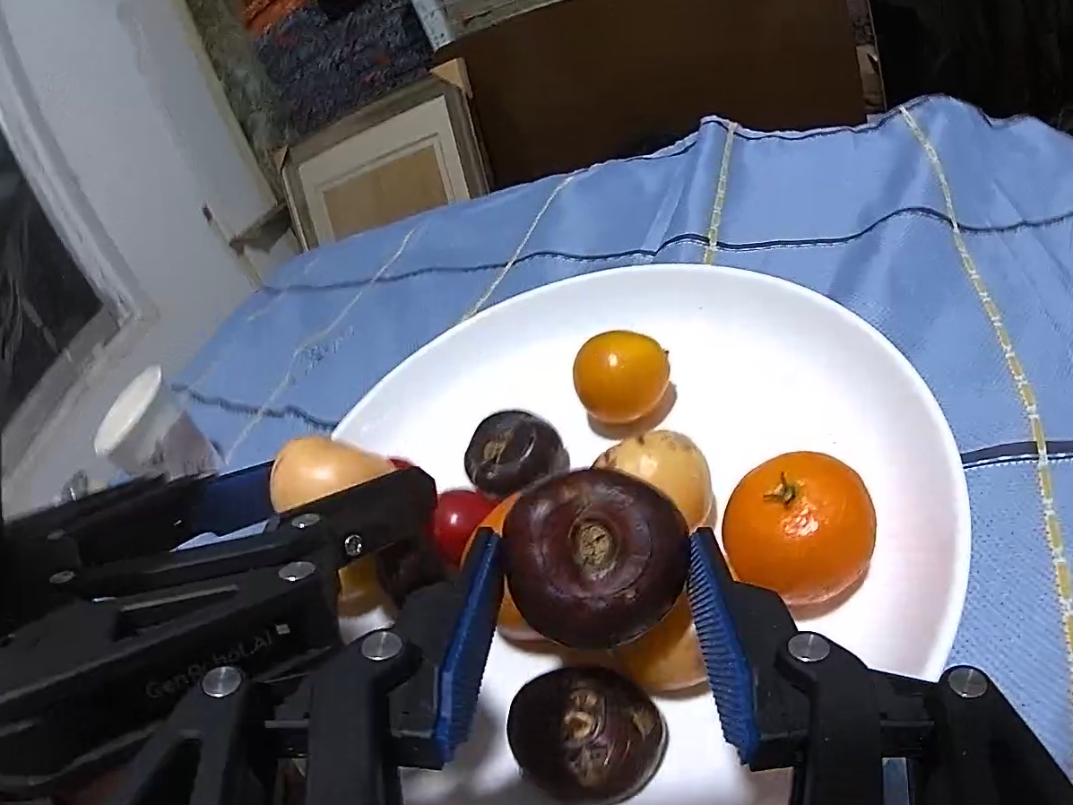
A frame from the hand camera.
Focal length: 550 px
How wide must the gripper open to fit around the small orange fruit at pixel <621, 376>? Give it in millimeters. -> 37
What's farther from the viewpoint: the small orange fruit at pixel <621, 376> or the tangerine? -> small orange fruit
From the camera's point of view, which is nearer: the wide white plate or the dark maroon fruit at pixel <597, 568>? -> dark maroon fruit
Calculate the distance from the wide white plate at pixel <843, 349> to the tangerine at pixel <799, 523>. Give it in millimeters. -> 87
